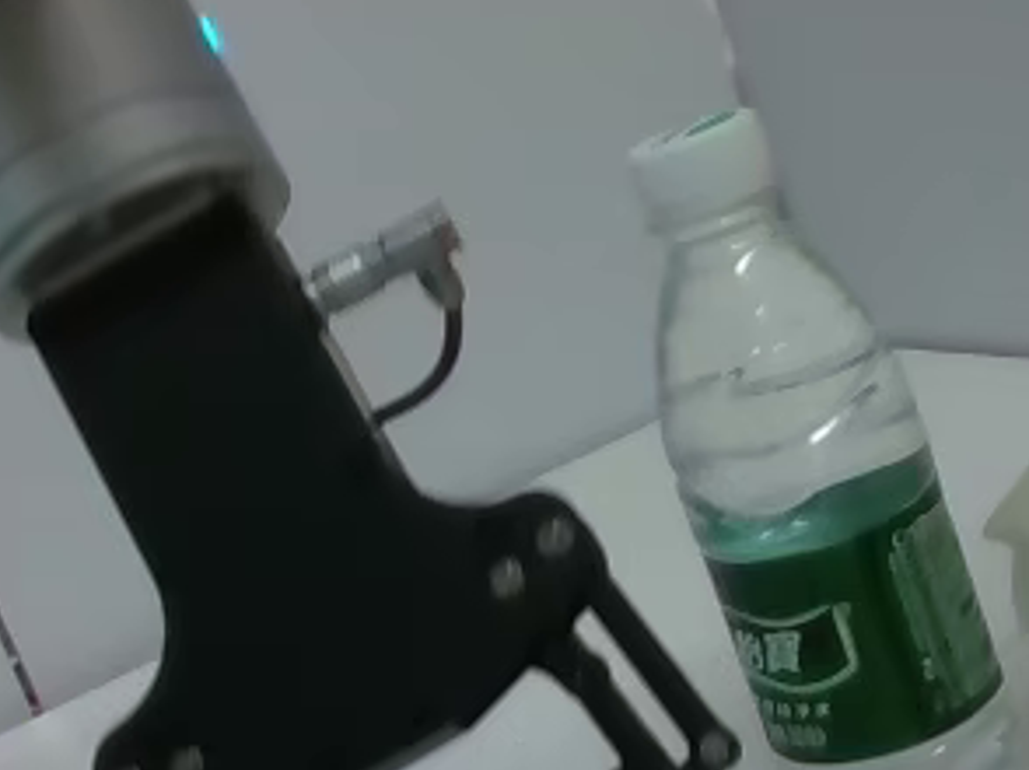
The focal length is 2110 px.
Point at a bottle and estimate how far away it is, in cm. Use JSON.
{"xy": [785, 400], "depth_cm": 47.8}
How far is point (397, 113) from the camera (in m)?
0.932
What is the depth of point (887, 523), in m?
0.481
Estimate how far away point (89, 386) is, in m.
0.351
